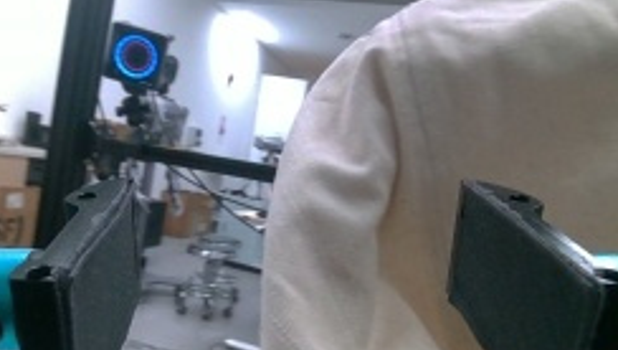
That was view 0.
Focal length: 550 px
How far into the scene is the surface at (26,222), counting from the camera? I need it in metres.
Approx. 2.83 m.
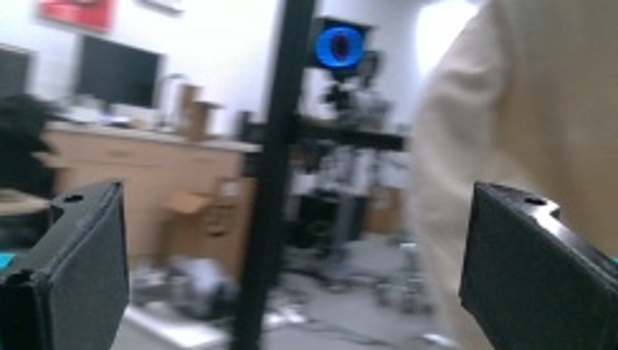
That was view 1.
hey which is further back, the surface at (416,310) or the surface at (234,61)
The surface at (234,61).
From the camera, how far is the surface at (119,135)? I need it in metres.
Approx. 3.01 m.
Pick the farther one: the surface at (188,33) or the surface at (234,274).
The surface at (188,33).
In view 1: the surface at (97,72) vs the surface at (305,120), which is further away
The surface at (97,72).
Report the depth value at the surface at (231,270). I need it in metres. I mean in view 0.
Approx. 4.47 m.
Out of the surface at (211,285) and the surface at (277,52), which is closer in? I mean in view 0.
The surface at (211,285).
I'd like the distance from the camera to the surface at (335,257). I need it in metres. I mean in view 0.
Approx. 0.16 m.
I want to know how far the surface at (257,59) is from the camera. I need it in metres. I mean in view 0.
Approx. 5.91 m.
